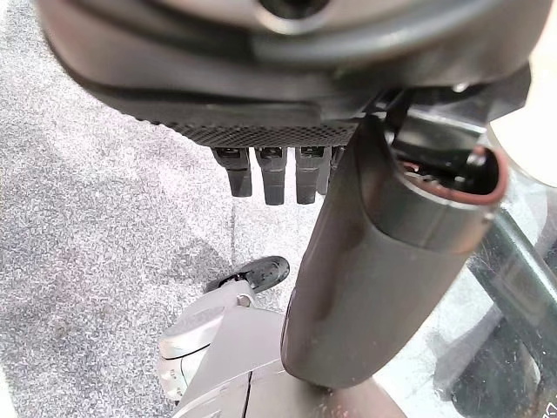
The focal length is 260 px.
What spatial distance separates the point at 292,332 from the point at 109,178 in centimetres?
59.9

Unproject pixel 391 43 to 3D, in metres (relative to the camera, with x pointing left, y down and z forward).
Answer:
(-0.016, -0.027, 0.040)

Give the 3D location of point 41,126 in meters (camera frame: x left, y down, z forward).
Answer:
(0.498, -0.187, 0.524)

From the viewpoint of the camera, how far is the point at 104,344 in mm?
481

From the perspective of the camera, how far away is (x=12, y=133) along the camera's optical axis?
0.509 meters

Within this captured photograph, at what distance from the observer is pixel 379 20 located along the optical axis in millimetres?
39

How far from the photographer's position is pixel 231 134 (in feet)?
0.298

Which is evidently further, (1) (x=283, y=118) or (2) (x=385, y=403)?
(2) (x=385, y=403)

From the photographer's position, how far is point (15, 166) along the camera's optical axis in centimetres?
49.6

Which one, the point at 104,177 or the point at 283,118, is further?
the point at 104,177

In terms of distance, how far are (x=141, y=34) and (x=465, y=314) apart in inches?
28.28

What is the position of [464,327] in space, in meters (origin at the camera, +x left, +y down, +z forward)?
(-0.380, 0.235, 0.576)

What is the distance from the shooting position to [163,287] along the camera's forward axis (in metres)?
0.517

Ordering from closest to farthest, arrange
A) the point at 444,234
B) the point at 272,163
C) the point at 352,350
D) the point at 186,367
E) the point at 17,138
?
1. the point at 444,234
2. the point at 352,350
3. the point at 272,163
4. the point at 186,367
5. the point at 17,138

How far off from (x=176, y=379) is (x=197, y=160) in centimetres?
43.6

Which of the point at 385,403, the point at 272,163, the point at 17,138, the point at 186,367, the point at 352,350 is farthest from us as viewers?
the point at 17,138

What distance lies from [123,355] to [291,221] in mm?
409

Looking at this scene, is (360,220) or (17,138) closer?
(360,220)

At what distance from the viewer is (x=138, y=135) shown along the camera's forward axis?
1.847 feet

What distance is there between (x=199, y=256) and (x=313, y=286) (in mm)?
520

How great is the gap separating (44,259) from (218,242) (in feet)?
1.007

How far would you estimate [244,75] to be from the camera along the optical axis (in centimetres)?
4.6

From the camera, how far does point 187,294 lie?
0.523 metres
